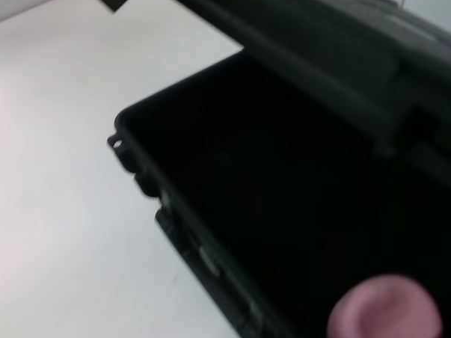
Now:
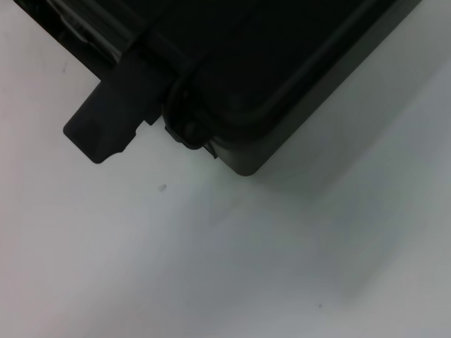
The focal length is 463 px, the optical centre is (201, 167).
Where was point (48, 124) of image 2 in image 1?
[150, 334]
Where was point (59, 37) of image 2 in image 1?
[182, 254]
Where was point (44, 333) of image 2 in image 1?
out of view
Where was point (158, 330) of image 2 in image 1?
out of view
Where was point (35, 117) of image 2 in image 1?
[138, 323]
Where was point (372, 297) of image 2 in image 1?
out of view
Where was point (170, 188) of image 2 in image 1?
out of view
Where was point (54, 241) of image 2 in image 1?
out of view
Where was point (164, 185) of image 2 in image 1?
out of view
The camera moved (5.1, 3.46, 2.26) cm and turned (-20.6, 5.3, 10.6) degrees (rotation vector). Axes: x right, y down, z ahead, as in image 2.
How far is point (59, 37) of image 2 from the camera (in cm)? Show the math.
Match in image 1: (182, 254)
Lens distortion: small
With the camera's turn undone = (182, 254) rotated by (20.6, -5.3, -10.6) degrees = (140, 93)
Shift in x = 140 − 59 = 81 px
Pixels from centre = 140 − 201 = -61 px
Depth = (focal length × move right − pixels from centre × move ahead) ÷ shift = (463 × 5.1 − (-61) × 2.26) ÷ 81 = (2361.3 − (-137.86)) ÷ 81 = 2499.16 ÷ 81 = 30.9 cm
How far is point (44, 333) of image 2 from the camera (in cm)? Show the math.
Match in image 1: out of view, so can't triangulate
Depth ≈ 30.5 cm
